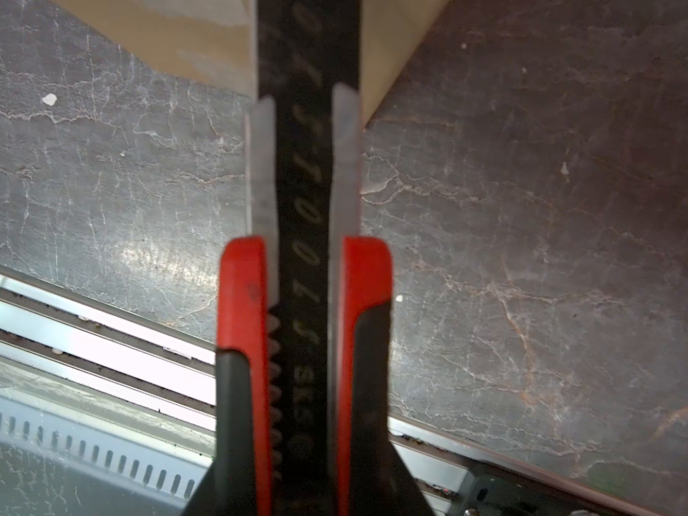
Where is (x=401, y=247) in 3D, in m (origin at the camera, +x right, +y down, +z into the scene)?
(0.036, -0.006, 0.237)

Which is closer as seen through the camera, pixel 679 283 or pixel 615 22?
pixel 615 22

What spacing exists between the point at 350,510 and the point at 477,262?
0.205 metres

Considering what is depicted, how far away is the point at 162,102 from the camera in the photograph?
0.205 metres

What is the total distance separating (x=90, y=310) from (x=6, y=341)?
2.79 inches

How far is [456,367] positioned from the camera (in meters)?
0.257

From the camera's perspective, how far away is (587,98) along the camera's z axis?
0.229 meters

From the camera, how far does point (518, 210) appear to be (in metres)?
0.239

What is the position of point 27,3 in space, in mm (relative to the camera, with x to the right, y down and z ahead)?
(-188, -141, 187)

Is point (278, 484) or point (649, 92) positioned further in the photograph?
point (649, 92)

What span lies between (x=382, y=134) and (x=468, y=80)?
5.7cm

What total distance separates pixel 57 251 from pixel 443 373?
0.280 metres

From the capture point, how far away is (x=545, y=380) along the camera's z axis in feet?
0.870

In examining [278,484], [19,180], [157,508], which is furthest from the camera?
[157,508]

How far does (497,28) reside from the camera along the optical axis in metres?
0.217

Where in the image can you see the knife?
[307, 179]

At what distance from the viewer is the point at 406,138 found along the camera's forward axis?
223 mm

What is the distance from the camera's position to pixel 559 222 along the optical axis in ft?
0.797
